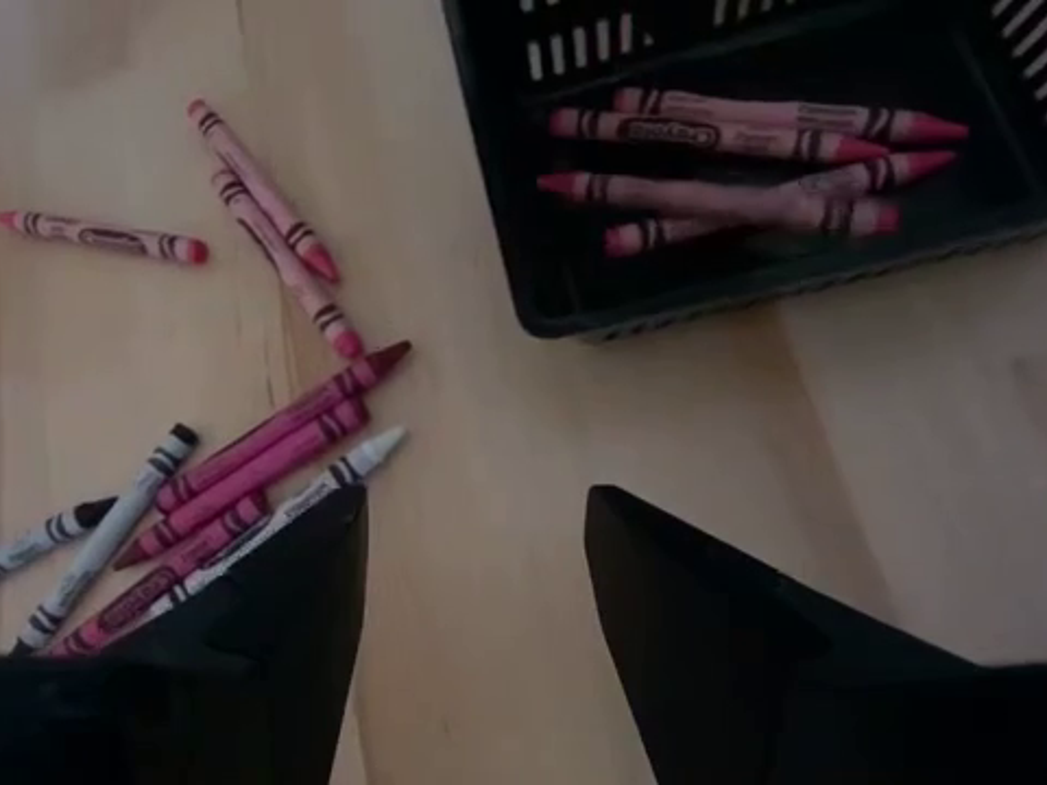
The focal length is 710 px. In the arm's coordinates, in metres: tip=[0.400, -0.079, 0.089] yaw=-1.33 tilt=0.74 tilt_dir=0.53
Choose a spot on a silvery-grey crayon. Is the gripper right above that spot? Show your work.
Silvery-grey crayon: at (358, 465)
Spot straight below the gripper: (539, 579)
Error right in the picture ≈ -0.050 m
Error up in the picture ≈ 0.032 m
Picture right, in the arm's axes = (cos(yaw), sin(yaw)) = (cos(-1.33), sin(-1.33)) = (0.238, -0.971)
Picture up, in the arm's axes = (-sin(yaw), cos(yaw)) = (0.971, 0.238)
Move = error right * picture right + error up * picture up = -0.050 * (0.238, -0.971) + 0.032 * (0.971, 0.238) = (0.019, 0.056) m
Goal = tip + move = (0.400, -0.079) + (0.019, 0.056) = (0.419, -0.023) m
Length of the move = sqrt(0.019^2 + 0.056^2) = 0.059 m
Lined up (within 0.02 m)? 0.059 >= 0.02, so no
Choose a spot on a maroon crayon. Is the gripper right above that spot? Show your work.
Maroon crayon: at (164, 576)
Spot straight below the gripper: (539, 579)
Error right in the picture ≈ -0.110 m
Error up in the picture ≈ 0.002 m
Picture right, in the arm's axes = (cos(yaw), sin(yaw)) = (cos(-1.33), sin(-1.33)) = (0.238, -0.971)
Picture up, in the arm's axes = (-sin(yaw), cos(yaw)) = (0.971, 0.238)
Move = error right * picture right + error up * picture up = -0.110 * (0.238, -0.971) + 0.002 * (0.971, 0.238) = (-0.024, 0.107) m
Goal = tip + move = (0.400, -0.079) + (-0.024, 0.107) = (0.376, 0.028) m
Length of the move = sqrt((-0.024)^2 + 0.107^2) = 0.110 m
Lined up (within 0.02 m)? 0.110 >= 0.02, so no
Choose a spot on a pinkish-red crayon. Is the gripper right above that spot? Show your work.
Pinkish-red crayon: at (343, 417)
Spot straight below the gripper: (539, 579)
Error right in the picture ≈ -0.055 m
Error up in the picture ≈ 0.046 m
Picture right, in the arm's axes = (cos(yaw), sin(yaw)) = (cos(-1.33), sin(-1.33)) = (0.238, -0.971)
Picture up, in the arm's axes = (-sin(yaw), cos(yaw)) = (0.971, 0.238)
Move = error right * picture right + error up * picture up = -0.055 * (0.238, -0.971) + 0.046 * (0.971, 0.238) = (0.032, 0.064) m
Goal = tip + move = (0.400, -0.079) + (0.032, 0.064) = (0.432, -0.015) m
Length of the move = sqrt(0.032^2 + 0.064^2) = 0.072 m
Lined up (within 0.02 m)? 0.072 >= 0.02, so no
